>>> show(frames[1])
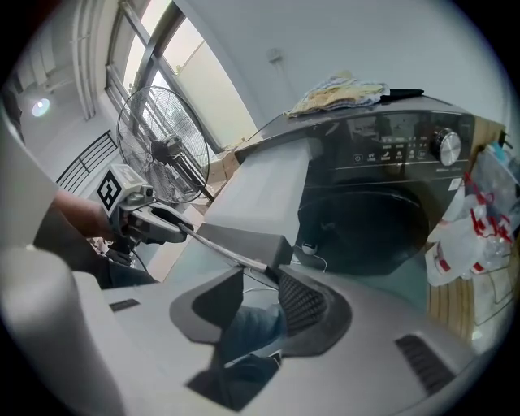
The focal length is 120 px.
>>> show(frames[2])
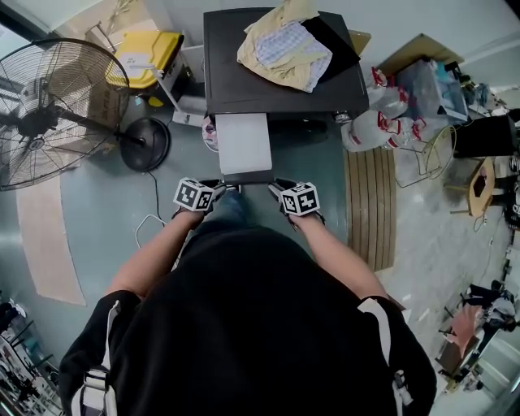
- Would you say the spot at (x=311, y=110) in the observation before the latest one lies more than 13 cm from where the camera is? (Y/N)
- Y
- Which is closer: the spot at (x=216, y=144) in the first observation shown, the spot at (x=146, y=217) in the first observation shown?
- the spot at (x=146, y=217) in the first observation shown
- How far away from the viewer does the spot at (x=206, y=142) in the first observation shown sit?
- around 168.8 cm
